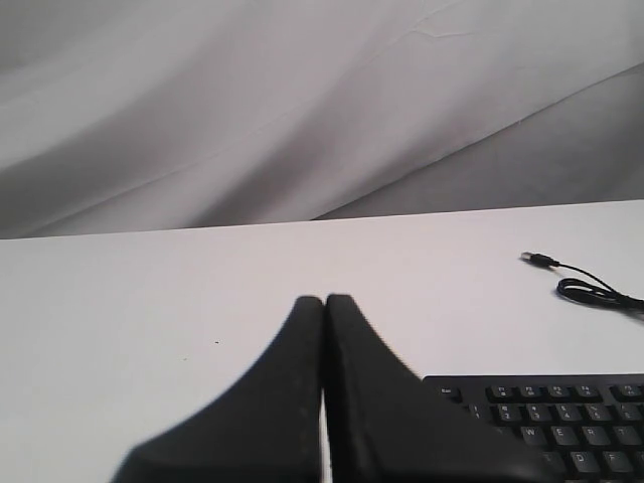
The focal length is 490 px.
[INFO] gap fingertips the keyboard at <564, 424>: 0.232 metres
